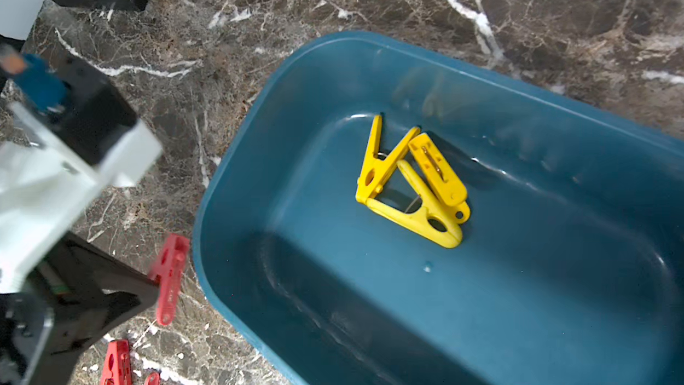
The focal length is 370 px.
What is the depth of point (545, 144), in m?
0.182
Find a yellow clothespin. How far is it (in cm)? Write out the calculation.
Position in the image: (447, 184)
Edge pixels: (414, 137), (468, 217)
Size in the image = √((468 − 414)² + (217 − 137)²) = 97 px
Actual size ≈ 5.6 cm
Depth = focal length × actual size ÷ size in the image = 370 × 5.6 ÷ 97 = 21.4 cm
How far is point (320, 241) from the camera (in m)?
0.256
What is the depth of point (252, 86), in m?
0.308
